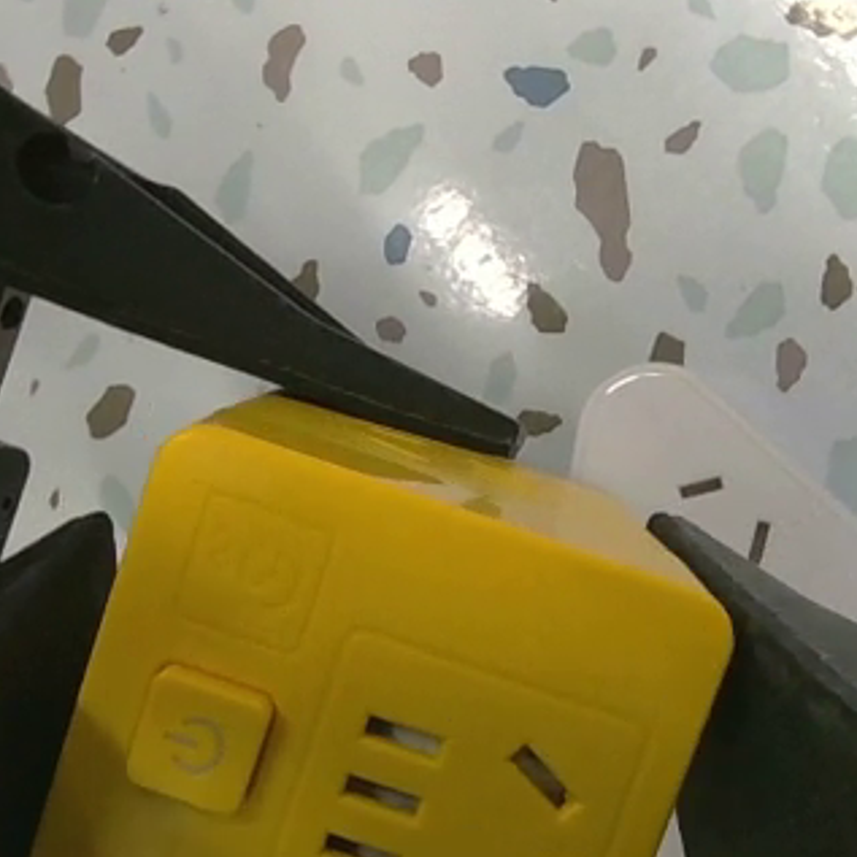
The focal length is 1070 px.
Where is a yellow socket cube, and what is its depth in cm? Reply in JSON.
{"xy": [393, 763], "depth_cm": 9.6}
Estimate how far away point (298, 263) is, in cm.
27.2
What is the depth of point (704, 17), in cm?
22.1
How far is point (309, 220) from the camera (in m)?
0.270
